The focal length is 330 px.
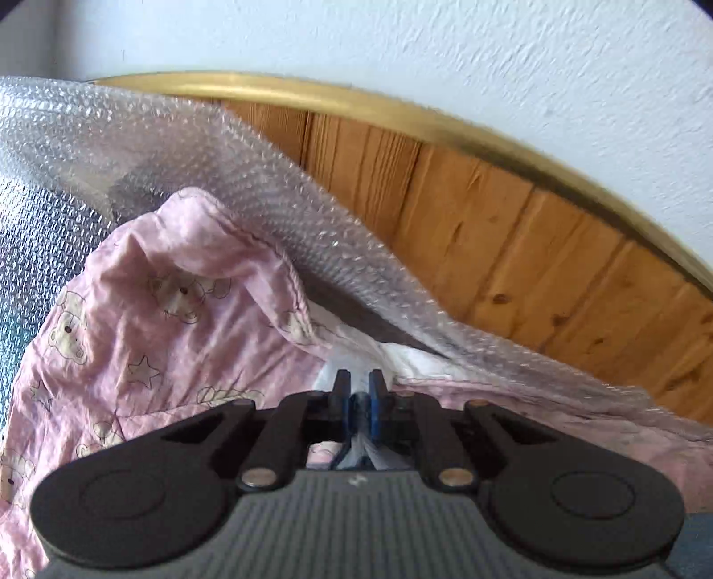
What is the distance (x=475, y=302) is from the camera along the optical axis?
0.292 meters

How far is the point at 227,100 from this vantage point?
0.221 meters

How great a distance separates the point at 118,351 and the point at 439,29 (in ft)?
1.144

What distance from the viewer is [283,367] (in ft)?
0.884

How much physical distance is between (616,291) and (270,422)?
12.69 inches

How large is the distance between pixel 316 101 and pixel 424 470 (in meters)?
0.240

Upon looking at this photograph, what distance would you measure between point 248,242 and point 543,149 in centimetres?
23.2

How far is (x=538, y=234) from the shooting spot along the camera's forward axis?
0.780 ft

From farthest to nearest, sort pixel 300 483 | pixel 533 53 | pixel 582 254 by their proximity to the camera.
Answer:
1. pixel 582 254
2. pixel 533 53
3. pixel 300 483

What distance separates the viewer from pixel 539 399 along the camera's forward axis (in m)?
0.282

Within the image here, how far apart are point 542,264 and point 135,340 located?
0.348 metres

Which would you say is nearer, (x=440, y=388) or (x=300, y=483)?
(x=300, y=483)

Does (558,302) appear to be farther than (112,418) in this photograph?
Yes

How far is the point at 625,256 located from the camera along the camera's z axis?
0.226 meters

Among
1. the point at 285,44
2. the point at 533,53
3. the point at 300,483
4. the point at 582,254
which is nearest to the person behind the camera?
the point at 300,483

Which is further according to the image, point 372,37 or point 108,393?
point 108,393

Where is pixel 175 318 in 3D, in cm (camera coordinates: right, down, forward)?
(-15.1, 1.2, 24.4)

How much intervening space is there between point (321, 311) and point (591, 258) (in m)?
0.238

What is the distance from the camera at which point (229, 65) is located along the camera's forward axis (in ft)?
0.710

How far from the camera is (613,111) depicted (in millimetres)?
164

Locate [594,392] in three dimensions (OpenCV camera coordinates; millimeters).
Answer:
(242, 92, 276)

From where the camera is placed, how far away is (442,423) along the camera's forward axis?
0.273ft

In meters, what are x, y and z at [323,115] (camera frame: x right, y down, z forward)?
(-0.026, -0.136, 0.213)
